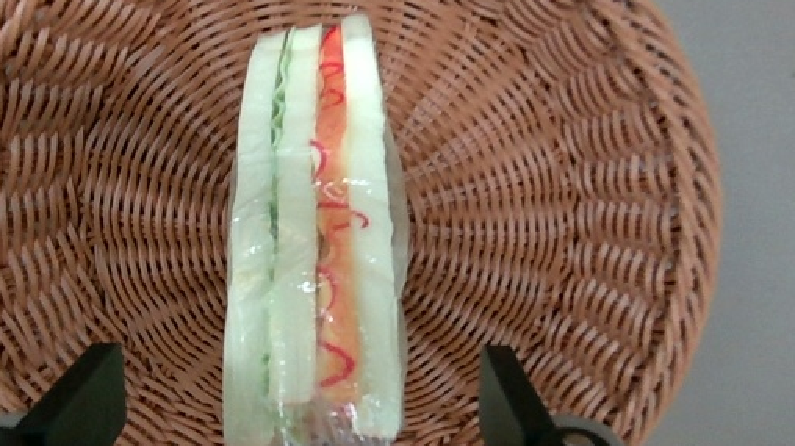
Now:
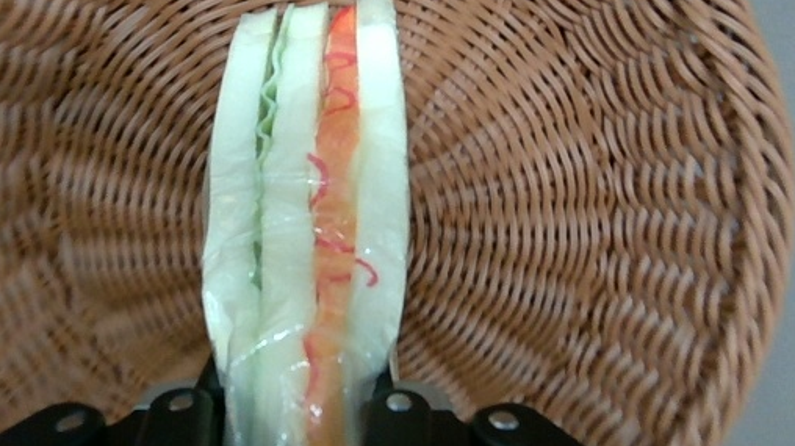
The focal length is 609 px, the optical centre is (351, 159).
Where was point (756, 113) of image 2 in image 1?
[682, 117]
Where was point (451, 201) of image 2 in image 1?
[432, 201]
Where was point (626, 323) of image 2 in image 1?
[591, 301]
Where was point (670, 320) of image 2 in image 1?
[626, 296]
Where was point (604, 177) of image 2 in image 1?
[566, 175]
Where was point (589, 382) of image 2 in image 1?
[562, 355]
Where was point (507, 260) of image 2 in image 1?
[485, 251]
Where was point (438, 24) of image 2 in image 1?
[415, 50]
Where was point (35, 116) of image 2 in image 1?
[70, 143]
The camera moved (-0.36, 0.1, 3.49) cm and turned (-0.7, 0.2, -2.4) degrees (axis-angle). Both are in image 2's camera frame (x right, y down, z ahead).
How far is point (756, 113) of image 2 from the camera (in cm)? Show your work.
Same point in image 1: (682, 117)
Lens distortion: small
Corrected for the turn = (682, 117) rotated by (0.7, -0.2, 2.4) degrees = (681, 123)
Shift in x = 681 − 756 = -75 px
Pixels from centre = 681 − 351 = 330 px
Depth = (focal length × move right − pixels from centre × move ahead) ÷ shift = (609 × (-0.36) − 330 × 3.49) ÷ (-75) = (-219.24 − 1151.7) ÷ (-75) = -1370.94 ÷ (-75) = 18.3 cm
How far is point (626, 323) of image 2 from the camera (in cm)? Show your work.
Same point in image 1: (591, 301)
Lens distortion: small
Corrected for the turn = (591, 301) rotated by (0.7, -0.2, 2.4) degrees = (582, 303)
Shift in x = 582 − 626 = -44 px
Pixels from centre = 582 − 351 = 231 px
Depth = (focal length × move right − pixels from centre × move ahead) ÷ shift = (609 × (-0.36) − 231 × 3.49) ÷ (-44) = (-219.24 − 806.19) ÷ (-44) = -1025.43 ÷ (-44) = 23.3 cm
